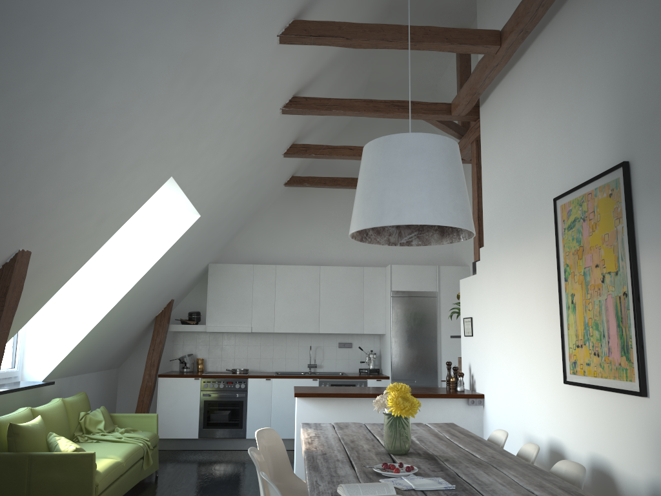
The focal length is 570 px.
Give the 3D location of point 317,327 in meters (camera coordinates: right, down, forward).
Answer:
(-0.18, 1.07, 7.65)

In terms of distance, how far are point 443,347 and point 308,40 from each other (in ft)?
15.2

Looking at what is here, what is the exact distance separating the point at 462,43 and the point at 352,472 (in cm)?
304

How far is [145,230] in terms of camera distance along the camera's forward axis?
5692mm

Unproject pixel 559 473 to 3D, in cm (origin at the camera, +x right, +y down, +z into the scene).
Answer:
(114, 113, 286)

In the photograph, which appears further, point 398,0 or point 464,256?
point 464,256

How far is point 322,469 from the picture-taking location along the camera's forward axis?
2669mm

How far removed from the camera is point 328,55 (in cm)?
539

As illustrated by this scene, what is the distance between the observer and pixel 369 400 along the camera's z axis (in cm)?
504

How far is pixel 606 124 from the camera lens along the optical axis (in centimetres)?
319

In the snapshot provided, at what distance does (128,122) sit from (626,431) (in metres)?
3.13

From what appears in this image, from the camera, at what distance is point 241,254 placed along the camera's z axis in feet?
26.9

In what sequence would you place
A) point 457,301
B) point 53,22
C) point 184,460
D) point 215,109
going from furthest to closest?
point 457,301 → point 184,460 → point 215,109 → point 53,22

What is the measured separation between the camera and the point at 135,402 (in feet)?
25.6

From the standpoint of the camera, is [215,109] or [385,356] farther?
[385,356]

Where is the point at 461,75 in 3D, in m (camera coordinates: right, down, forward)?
(1.41, -1.86, 6.19)

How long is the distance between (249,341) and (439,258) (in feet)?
9.82

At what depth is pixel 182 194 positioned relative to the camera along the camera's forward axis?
488cm

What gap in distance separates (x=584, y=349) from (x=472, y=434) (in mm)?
912

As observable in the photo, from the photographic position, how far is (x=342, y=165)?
8.51 m

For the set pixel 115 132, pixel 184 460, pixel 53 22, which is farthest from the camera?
pixel 184 460

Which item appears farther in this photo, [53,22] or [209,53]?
[209,53]

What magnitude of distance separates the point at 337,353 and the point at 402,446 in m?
5.11
